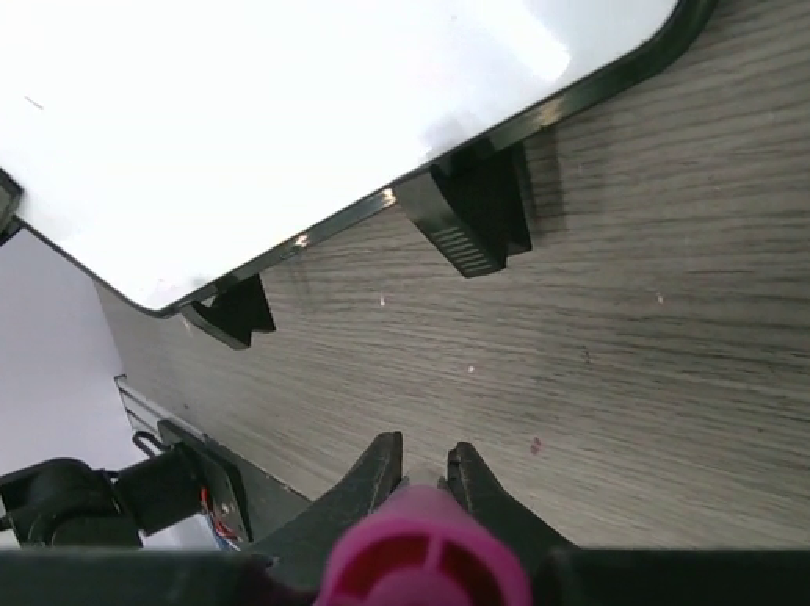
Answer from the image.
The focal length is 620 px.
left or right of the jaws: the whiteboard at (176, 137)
left
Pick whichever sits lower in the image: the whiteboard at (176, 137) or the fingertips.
the fingertips
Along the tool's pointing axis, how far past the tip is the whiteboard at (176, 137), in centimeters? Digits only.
8.4
